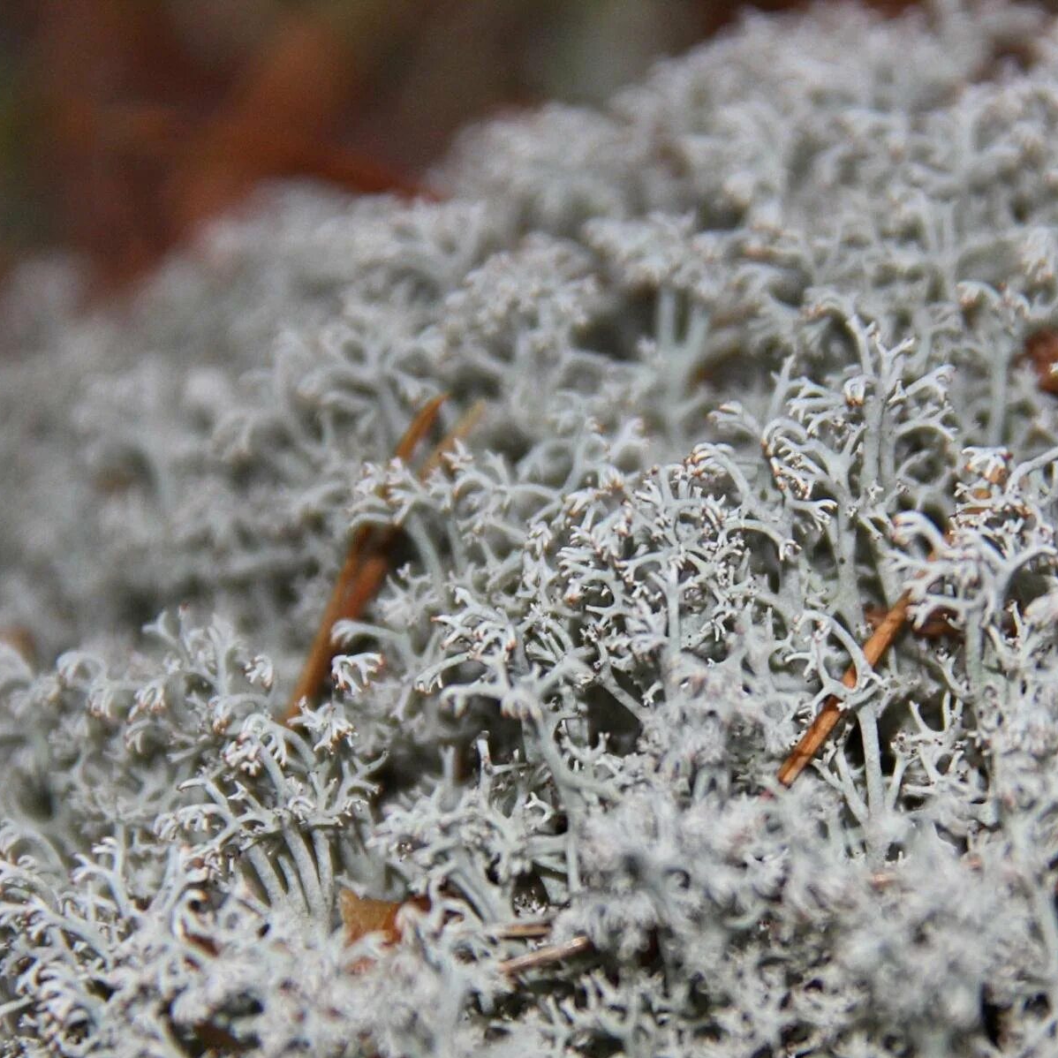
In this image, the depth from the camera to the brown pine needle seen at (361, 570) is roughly 7.0 in.
